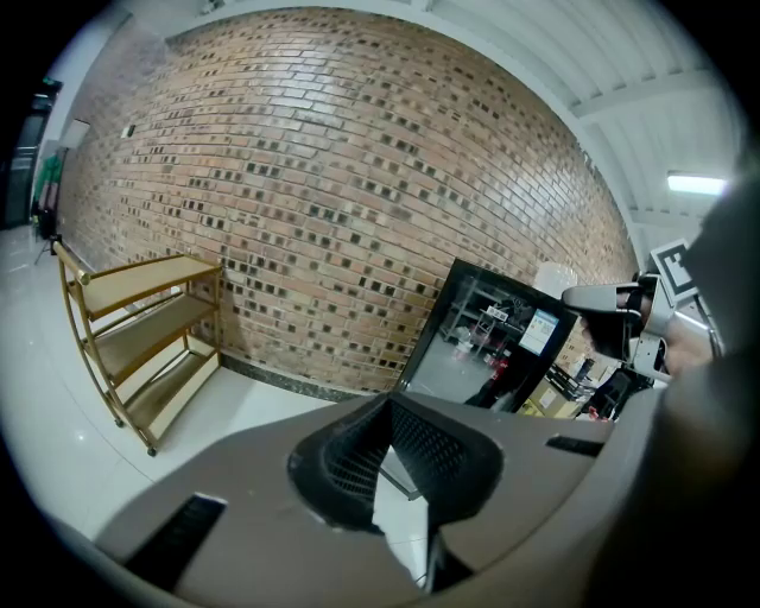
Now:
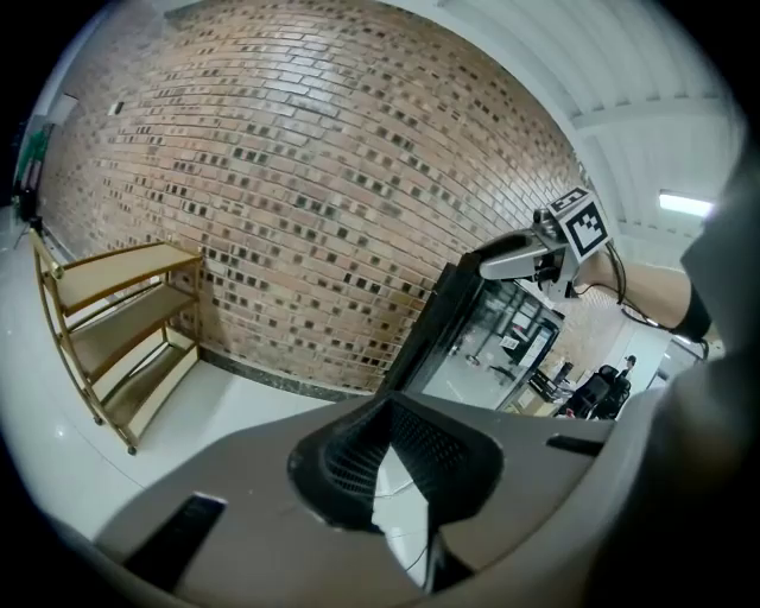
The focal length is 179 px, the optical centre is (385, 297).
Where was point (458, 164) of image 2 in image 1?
[464, 164]
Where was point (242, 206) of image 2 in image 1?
[258, 217]
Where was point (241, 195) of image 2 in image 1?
[257, 207]
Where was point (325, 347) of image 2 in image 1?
[343, 350]
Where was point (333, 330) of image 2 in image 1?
[350, 334]
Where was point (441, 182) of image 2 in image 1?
[447, 183]
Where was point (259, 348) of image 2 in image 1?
[278, 353]
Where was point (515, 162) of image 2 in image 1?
[520, 157]
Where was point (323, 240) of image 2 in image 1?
[337, 246]
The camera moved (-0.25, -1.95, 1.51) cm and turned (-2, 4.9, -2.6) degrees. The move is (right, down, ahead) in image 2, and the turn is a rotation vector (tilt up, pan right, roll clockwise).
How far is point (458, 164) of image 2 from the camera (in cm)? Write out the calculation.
In image 1: (464, 164)
Lens distortion: too large to triangulate
Estimated depth ≈ 71.8 cm
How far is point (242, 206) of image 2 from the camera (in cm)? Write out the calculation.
In image 1: (258, 217)
Lens distortion: too large to triangulate
Estimated depth ≈ 61.1 cm
